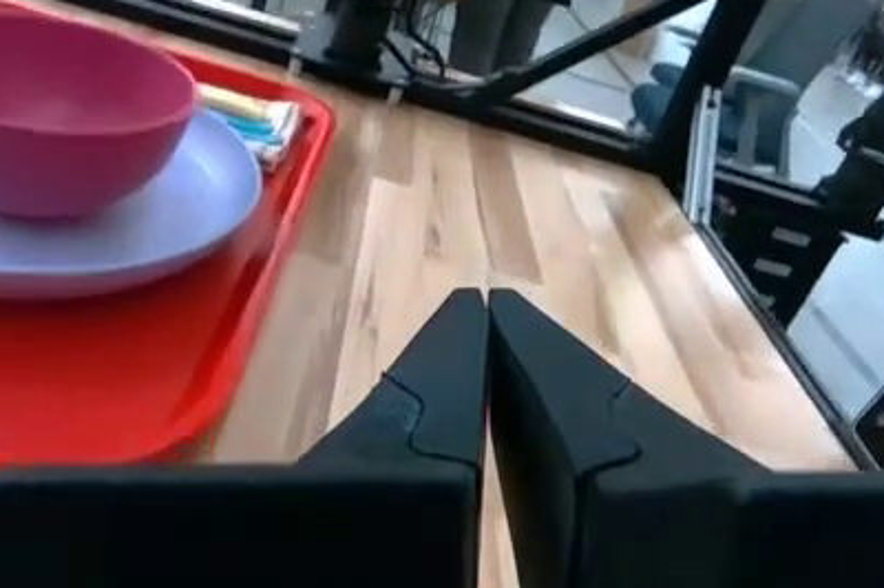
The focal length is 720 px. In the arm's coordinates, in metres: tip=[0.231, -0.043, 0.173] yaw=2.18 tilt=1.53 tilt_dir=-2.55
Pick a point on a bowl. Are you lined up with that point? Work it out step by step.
Bowl: at (36, 105)
Going straight down, the gripper lands: below the image
Gap right in the image: about -0.217 m
Gap up in the image: about 0.313 m
Image right, in the arm's axes = (cos(yaw), sin(yaw)) = (cos(2.18), sin(2.18)) = (-0.572, 0.820)
Image up, in the arm's axes = (-sin(yaw), cos(yaw)) = (-0.820, -0.572)
Move = gap right * image right + gap up * image up = -0.217 * (-0.572, 0.820) + 0.313 * (-0.820, -0.572) = (-0.133, -0.357) m
Goal = tip + move = (0.231, -0.043) + (-0.133, -0.357) = (0.098, -0.400) m
Length of the move = sqrt((-0.133)^2 + (-0.357)^2) = 0.381 m
Lined up (within 0.02 m)? 0.381 >= 0.02, so no
